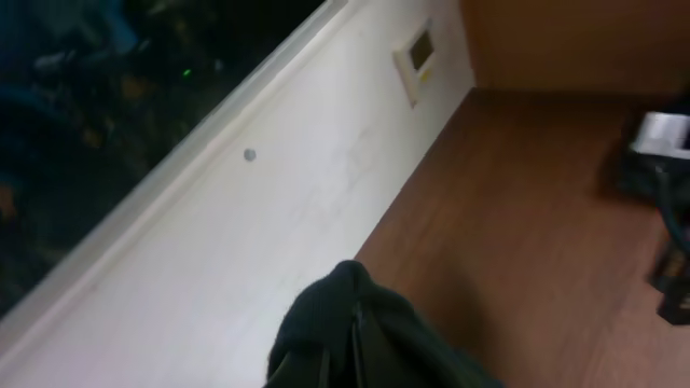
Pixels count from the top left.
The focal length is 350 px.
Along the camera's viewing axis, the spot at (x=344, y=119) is 0.603 meters out.
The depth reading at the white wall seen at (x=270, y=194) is 0.531 meters.
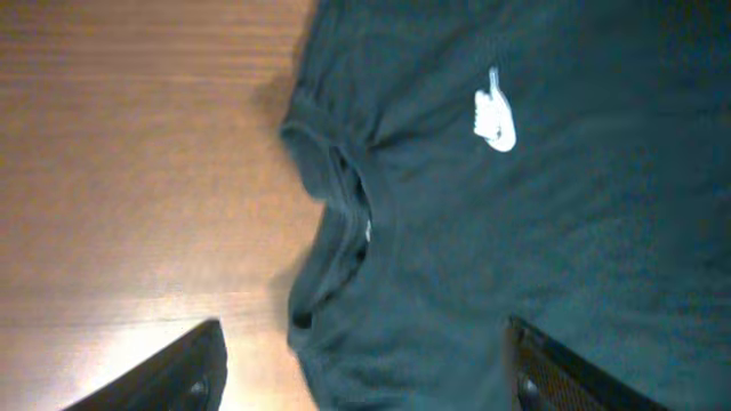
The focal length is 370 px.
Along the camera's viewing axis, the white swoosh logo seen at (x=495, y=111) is 0.246 meters out.
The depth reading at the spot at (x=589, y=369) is 0.066 meters.
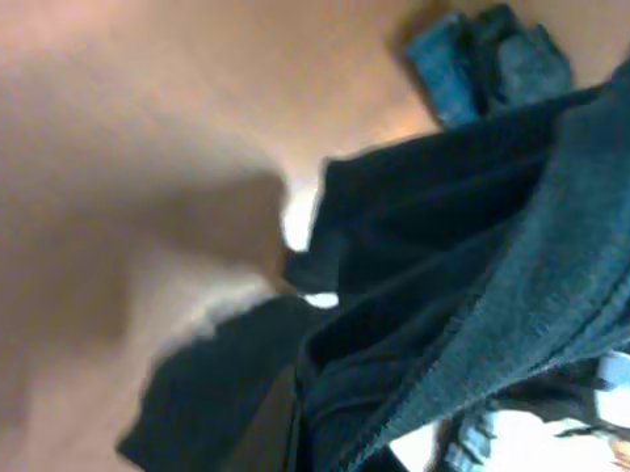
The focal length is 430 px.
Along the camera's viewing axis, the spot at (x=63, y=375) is 0.306 meters out.
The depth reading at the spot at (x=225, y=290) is 0.396 meters.
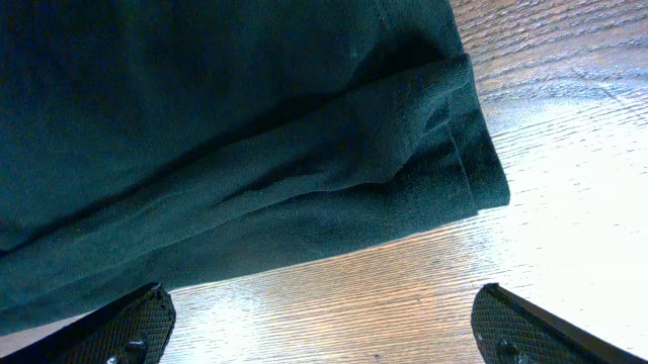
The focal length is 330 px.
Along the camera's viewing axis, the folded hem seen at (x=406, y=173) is 0.130 meters out.
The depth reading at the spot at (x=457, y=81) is 0.108 meters.
